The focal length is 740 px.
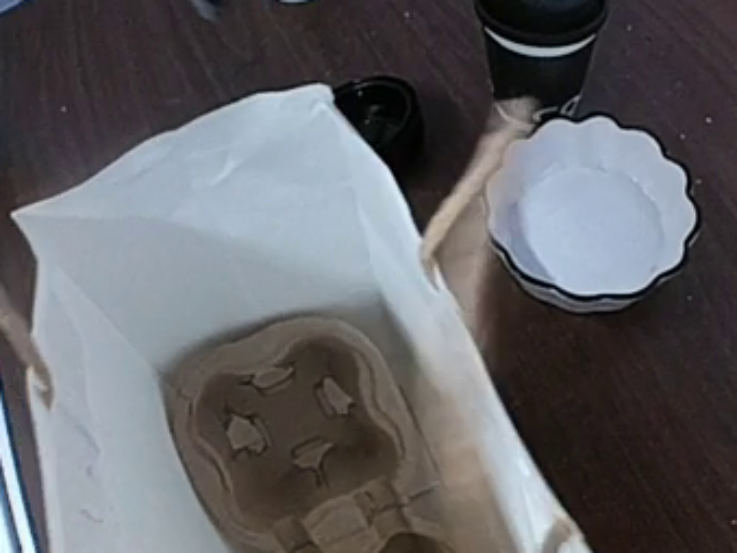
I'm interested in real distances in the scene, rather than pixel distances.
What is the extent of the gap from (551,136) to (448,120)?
0.301 ft

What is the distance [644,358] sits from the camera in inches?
17.27

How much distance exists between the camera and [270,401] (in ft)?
1.207

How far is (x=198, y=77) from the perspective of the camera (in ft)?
1.989

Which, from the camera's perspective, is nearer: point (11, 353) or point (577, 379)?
point (577, 379)

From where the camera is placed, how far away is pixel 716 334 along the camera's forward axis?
1.437 feet

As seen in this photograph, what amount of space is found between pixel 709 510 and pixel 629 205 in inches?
8.22

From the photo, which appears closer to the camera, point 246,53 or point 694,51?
point 694,51

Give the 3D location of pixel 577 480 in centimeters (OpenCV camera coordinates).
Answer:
(12.2, 12.0, 41.2)

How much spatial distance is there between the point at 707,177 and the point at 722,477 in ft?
0.716

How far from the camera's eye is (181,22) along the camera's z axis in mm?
644

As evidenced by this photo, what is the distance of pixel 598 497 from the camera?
405 mm

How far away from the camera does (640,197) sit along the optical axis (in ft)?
1.568

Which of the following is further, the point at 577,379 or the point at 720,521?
the point at 577,379

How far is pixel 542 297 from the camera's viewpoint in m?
0.456

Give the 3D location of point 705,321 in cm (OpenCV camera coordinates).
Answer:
(21.7, 2.9, 44.3)

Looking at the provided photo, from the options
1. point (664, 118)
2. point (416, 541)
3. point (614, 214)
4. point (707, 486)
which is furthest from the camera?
point (664, 118)

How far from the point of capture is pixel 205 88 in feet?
1.963

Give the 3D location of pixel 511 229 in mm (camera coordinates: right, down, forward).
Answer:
(93, -30, 473)

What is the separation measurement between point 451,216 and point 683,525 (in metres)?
0.250

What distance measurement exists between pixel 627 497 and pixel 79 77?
22.54 inches

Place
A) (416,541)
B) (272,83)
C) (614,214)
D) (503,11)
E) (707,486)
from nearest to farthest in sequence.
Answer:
(416,541)
(707,486)
(503,11)
(614,214)
(272,83)

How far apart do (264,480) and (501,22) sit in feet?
0.994
